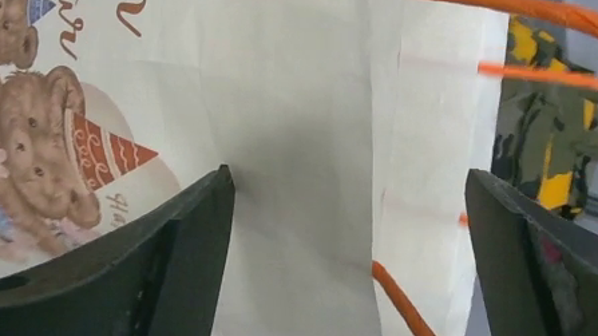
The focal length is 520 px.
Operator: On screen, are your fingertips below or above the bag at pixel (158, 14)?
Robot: below
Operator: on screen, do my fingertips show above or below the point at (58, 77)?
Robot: below
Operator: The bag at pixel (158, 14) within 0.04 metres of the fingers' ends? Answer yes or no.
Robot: no
